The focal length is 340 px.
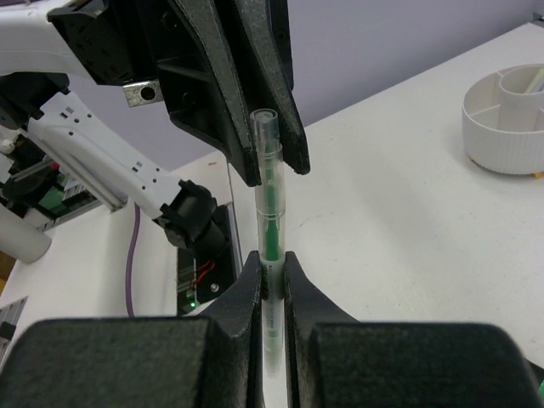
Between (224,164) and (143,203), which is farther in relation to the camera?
(224,164)

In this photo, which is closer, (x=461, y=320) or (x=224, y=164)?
(x=461, y=320)

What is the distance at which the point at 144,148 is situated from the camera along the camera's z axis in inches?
29.85

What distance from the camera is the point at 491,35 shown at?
73.1 cm

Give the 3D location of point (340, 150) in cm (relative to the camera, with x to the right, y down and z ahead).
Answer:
(12.0, -11.5, 65.2)

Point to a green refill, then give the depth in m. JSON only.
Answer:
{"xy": [270, 212], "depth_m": 0.112}

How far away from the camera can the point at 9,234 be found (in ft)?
2.446

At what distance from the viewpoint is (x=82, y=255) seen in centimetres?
74.6

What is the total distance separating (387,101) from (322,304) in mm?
687

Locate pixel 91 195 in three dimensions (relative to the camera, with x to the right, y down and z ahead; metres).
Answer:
(-0.599, -0.042, 1.061)

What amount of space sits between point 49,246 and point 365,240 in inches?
30.34

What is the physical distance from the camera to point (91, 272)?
2.282 feet

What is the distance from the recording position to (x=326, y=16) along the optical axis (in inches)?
25.20

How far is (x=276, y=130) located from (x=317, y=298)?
0.049 meters

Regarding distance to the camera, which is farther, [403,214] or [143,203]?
[403,214]

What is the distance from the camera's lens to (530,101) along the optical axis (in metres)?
0.411

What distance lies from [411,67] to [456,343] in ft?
2.742

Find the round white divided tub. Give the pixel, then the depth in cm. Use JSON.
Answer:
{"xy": [501, 140], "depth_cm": 42.5}

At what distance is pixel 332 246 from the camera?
51.9 centimetres
